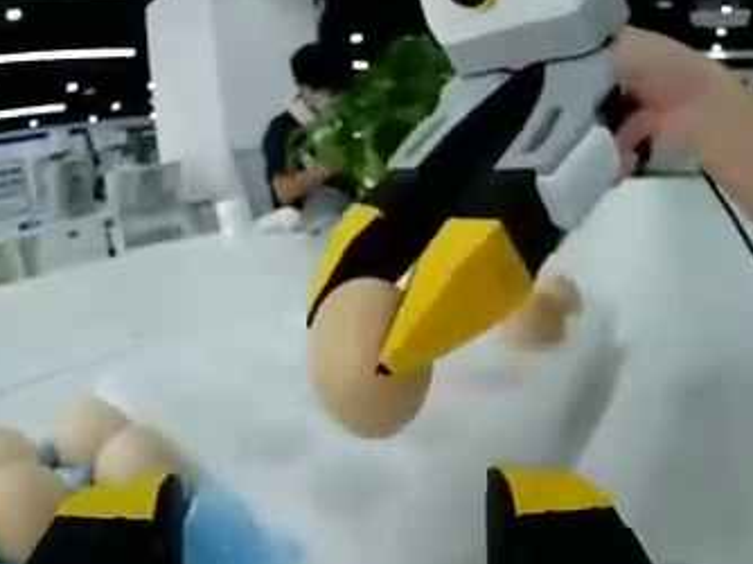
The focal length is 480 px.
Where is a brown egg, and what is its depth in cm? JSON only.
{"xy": [368, 402], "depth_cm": 13.3}
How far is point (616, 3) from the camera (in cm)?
14.5
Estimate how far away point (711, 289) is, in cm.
35.9
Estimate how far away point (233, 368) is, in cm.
28.6
